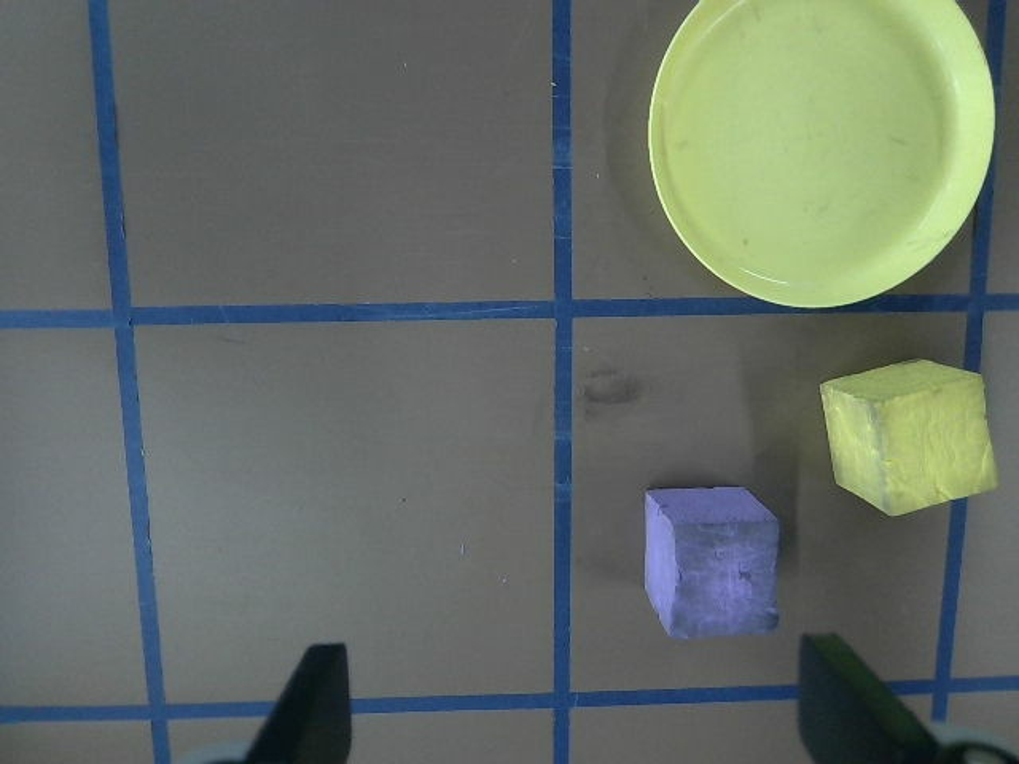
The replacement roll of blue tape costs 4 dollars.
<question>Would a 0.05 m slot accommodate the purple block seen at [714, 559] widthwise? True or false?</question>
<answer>false</answer>
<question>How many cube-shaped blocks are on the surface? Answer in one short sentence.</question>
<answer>There are two blocks.</answer>
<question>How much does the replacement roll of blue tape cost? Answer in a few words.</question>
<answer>4 dollars</answer>
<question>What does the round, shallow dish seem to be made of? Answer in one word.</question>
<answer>Plastic</answer>
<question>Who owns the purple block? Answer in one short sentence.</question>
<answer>I can't tell from the photo who owns it.</answer>
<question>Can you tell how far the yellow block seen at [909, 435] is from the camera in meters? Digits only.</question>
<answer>0.369</answer>
